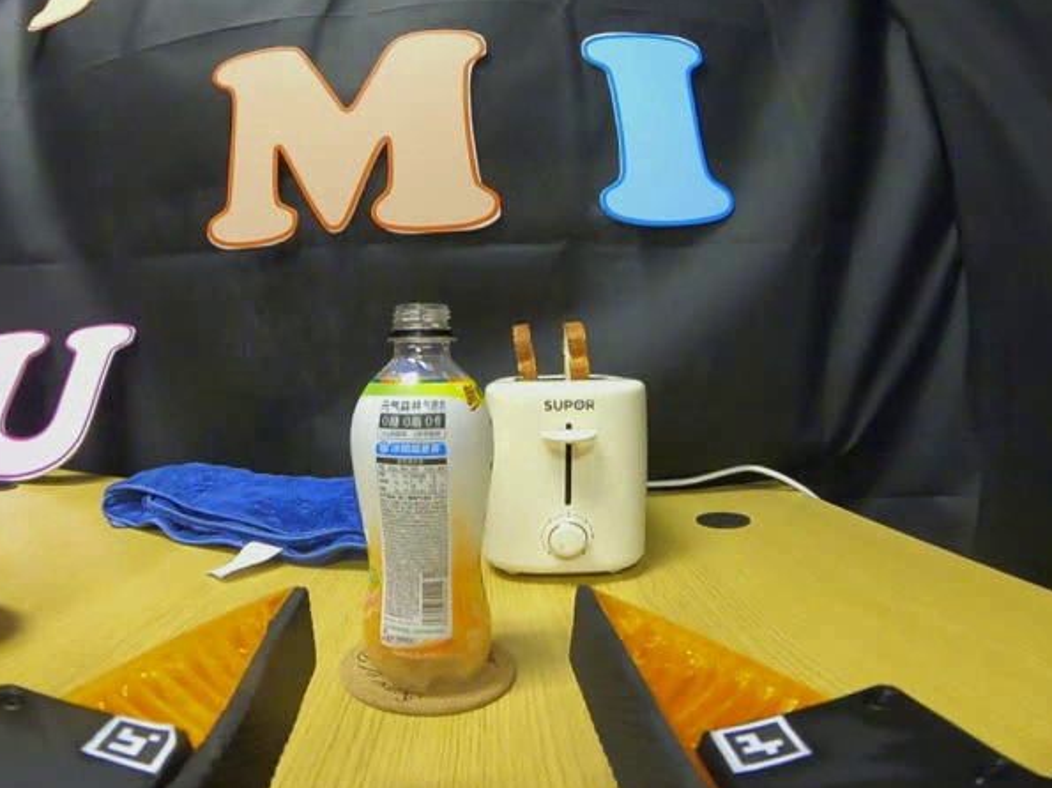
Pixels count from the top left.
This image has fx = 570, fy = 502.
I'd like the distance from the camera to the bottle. 223 millimetres
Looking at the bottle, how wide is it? 54 millimetres
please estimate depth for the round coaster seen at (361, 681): 256 millimetres
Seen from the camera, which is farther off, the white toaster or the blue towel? the blue towel
